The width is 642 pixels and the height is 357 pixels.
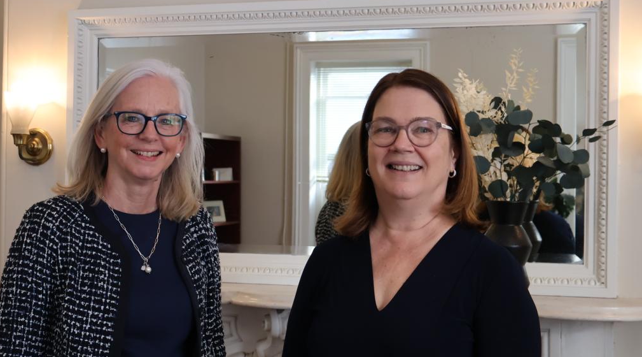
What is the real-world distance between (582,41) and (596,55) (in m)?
0.07

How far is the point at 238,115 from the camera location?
2845 millimetres

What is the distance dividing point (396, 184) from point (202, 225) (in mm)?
650

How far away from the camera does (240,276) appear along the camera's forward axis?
2.85m

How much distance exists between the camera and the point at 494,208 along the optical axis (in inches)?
86.9

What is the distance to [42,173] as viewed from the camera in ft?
9.77

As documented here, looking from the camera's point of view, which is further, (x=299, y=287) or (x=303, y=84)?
(x=303, y=84)

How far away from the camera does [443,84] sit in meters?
1.43

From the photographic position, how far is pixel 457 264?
4.43ft

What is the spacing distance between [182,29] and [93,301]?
60.3 inches

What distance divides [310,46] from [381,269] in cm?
156

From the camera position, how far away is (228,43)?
2.84 m

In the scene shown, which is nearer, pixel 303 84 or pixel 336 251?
pixel 336 251

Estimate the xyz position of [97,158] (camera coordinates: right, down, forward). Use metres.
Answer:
(-0.55, -0.05, 1.77)

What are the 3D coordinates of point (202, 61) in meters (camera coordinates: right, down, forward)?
(-0.47, -0.46, 2.85)

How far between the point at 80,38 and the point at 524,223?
184 cm

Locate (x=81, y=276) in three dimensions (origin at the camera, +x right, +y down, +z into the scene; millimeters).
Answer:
(-530, 216, 1590)

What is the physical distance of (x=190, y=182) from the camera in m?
1.85

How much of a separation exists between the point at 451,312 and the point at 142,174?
2.57 ft

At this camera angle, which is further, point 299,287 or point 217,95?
point 217,95

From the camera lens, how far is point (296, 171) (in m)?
2.81
